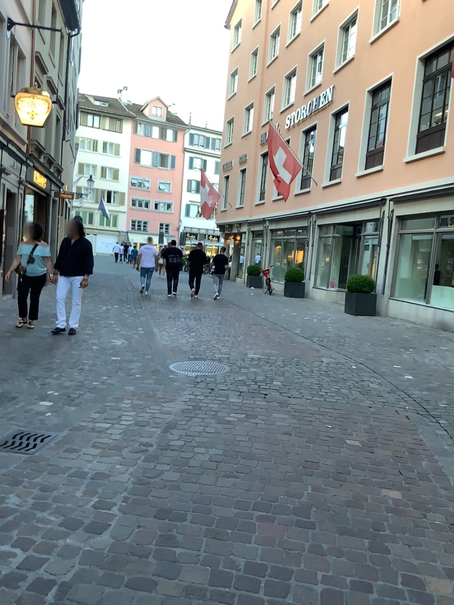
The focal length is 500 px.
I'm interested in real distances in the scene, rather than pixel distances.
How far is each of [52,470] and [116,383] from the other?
6.30 feet

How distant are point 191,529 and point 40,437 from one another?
4.70 feet

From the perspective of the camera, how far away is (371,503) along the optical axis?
2.72 meters

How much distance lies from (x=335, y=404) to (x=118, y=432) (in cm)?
208

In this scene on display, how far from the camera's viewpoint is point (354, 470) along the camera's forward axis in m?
3.15

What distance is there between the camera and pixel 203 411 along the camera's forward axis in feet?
13.4

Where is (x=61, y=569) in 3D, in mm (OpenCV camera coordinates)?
(-637, 1060, 1954)

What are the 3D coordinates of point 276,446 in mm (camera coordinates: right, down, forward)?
(344, 1026, 3432)

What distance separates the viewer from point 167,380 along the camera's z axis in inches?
195

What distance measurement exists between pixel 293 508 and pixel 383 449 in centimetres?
127

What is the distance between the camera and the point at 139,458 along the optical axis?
10.0ft

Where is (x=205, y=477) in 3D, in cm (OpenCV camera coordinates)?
(-12, 103, 286)

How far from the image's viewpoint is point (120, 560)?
2039 mm

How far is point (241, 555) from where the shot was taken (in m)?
2.13

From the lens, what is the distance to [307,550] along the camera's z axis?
2.20 m

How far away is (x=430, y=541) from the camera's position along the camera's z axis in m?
2.40
